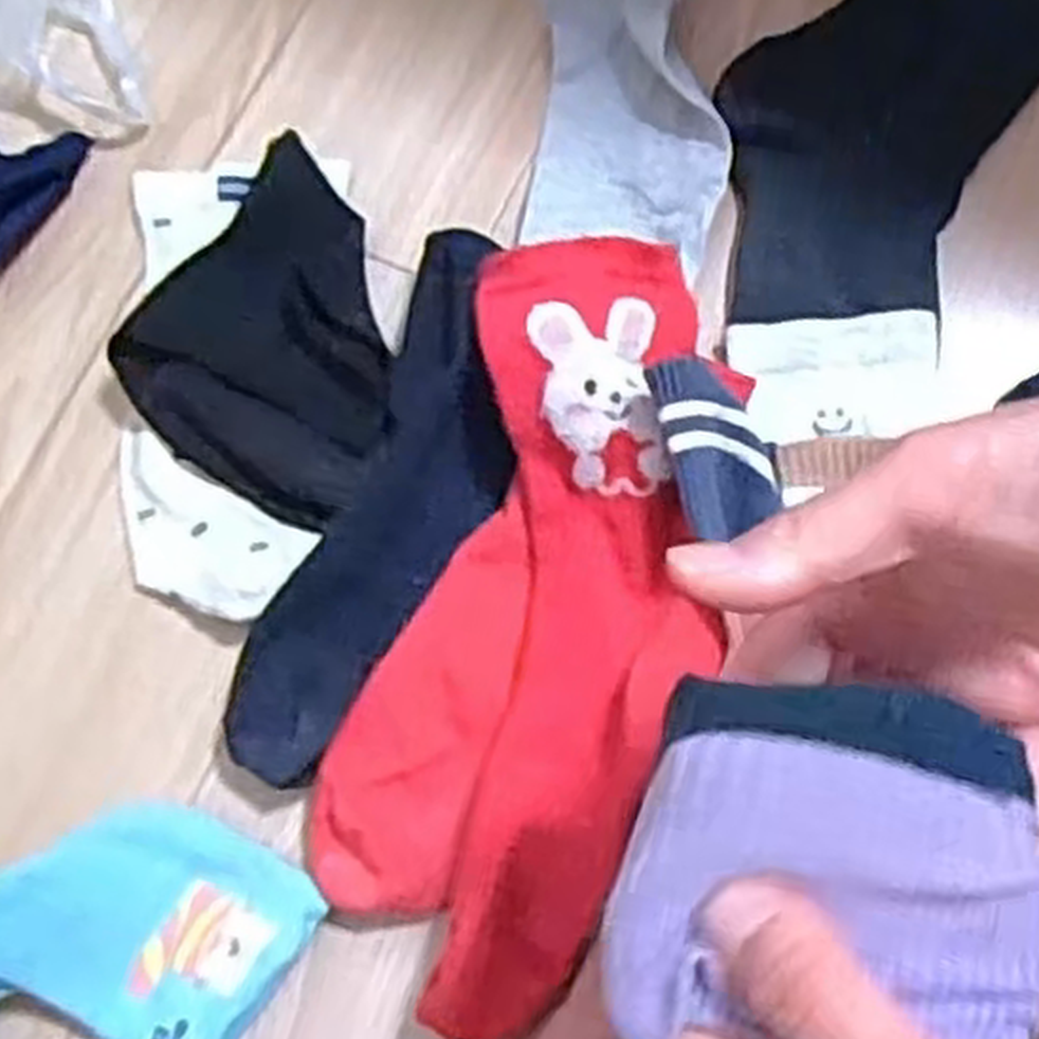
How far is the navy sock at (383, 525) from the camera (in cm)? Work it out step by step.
Edges: (494, 249), (254, 782)
Physical span ≈ 22.0 cm
Span in pixels = sqrt((494 - 254)^2 + (782 - 249)^2) = 585 px
Focal length ≈ 1300 px
Distance from the camera = focal length * physical span / span in pixels = 1300 * 22.0 / 585 = 48.9 cm
